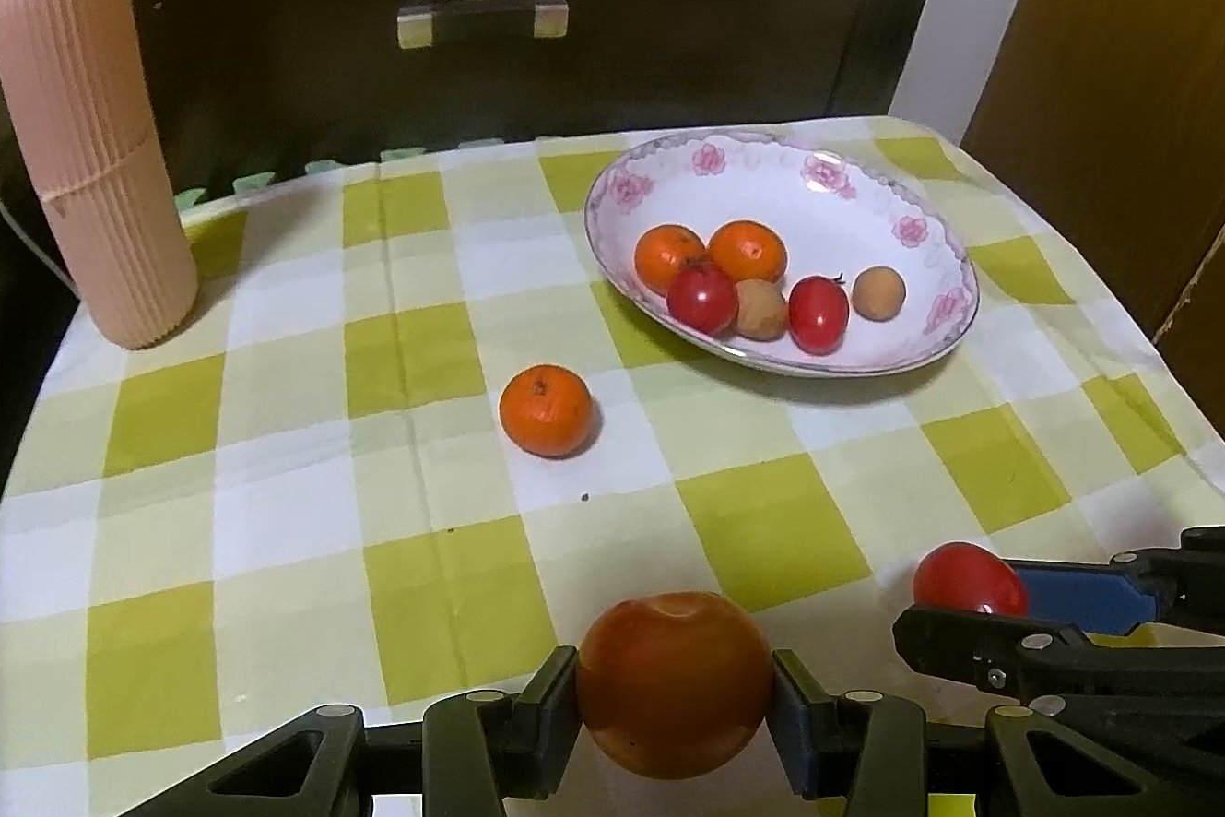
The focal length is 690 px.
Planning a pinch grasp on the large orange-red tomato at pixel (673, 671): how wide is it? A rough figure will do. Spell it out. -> Four centimetres.
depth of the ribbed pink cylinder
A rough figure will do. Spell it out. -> Twenty centimetres.
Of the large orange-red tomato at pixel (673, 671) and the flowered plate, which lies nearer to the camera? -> The large orange-red tomato.
